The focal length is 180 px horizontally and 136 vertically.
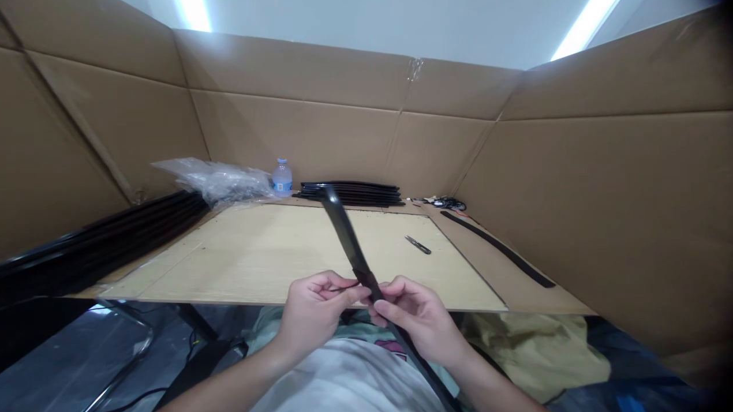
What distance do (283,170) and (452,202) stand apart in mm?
737

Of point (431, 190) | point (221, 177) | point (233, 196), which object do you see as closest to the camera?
point (221, 177)

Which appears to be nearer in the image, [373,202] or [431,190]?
[373,202]

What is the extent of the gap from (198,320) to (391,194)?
3.314ft

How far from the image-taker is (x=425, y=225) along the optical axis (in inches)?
26.10

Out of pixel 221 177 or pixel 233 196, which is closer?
pixel 221 177

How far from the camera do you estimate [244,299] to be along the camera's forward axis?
0.988 ft

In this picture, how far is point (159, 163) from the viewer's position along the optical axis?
0.480 m

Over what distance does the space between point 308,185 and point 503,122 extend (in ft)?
2.547

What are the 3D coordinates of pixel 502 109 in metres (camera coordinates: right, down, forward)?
(0.465, -0.443, 0.677)

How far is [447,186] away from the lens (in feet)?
2.858

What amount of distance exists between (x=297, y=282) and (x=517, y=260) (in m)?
0.584

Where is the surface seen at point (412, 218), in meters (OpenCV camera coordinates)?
(0.168, 0.061, 0.697)

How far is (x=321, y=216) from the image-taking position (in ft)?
1.933

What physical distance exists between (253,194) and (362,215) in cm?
40.6

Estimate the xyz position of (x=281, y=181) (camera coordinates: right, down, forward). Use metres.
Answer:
(-0.329, -0.128, 0.677)

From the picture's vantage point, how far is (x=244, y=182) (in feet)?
2.074

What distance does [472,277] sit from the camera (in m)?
0.444

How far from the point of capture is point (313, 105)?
616mm

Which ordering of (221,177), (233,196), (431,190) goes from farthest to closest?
(431,190)
(233,196)
(221,177)

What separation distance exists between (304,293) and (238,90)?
0.829 metres

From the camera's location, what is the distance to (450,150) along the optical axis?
0.760 metres
